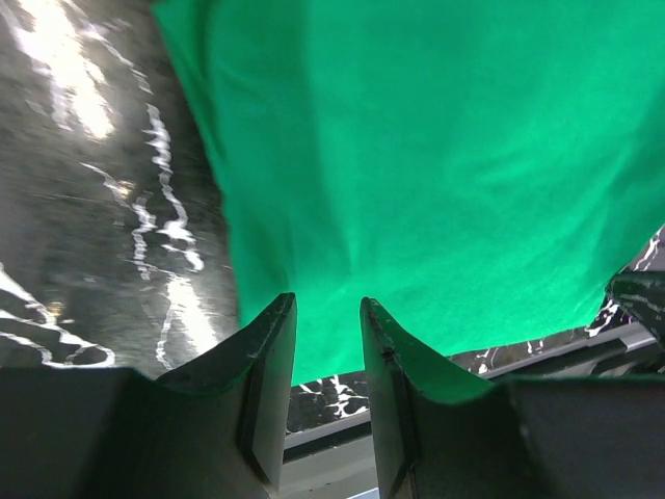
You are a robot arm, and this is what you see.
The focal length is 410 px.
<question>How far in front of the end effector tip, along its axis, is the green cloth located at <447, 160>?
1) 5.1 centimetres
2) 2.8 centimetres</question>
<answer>2</answer>
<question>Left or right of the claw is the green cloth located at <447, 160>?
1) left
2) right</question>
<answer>2</answer>
